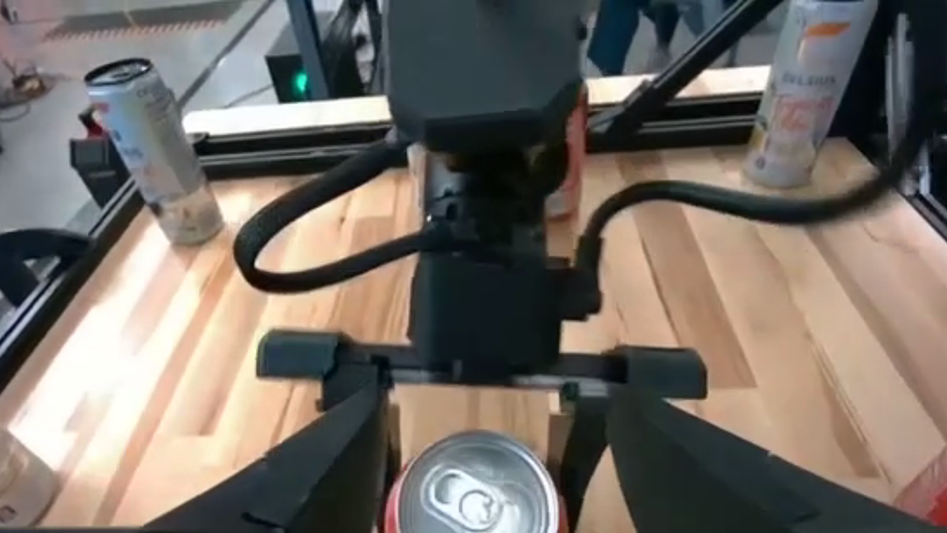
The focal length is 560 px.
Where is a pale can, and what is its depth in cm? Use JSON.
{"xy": [826, 25], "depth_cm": 40.6}
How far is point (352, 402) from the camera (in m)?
0.10
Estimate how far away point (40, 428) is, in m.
0.39
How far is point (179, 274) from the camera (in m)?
0.51
